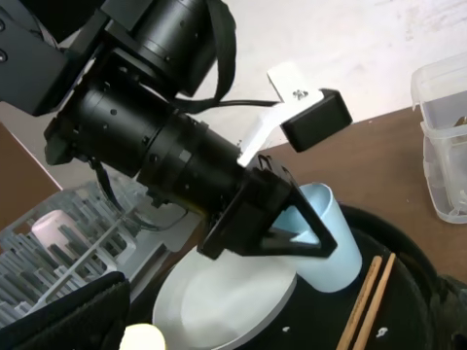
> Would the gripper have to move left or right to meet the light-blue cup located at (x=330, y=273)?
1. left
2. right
2.
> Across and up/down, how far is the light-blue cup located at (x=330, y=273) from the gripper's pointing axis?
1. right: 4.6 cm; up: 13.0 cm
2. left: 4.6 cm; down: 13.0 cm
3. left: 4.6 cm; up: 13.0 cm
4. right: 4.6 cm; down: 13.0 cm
4.
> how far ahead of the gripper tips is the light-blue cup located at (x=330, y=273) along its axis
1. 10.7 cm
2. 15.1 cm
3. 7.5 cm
2.
